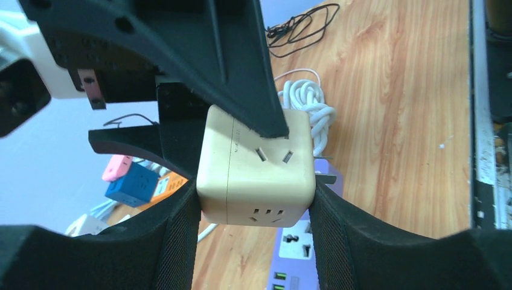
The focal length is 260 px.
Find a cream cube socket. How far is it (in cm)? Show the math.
Location: (241, 163)
Endpoints: (199, 163), (314, 170)
Span in the image = √((314 − 199)² + (170 − 163)²) = 115 px
Real span ≈ 5.4 cm
Depth = focal length × real span ÷ span in the image = 260 × 5.4 ÷ 115 = 12.2 cm
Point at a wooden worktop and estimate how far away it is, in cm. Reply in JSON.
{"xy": [392, 121], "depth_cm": 26.7}
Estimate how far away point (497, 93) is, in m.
0.210
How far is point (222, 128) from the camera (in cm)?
13.3
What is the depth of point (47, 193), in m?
0.582
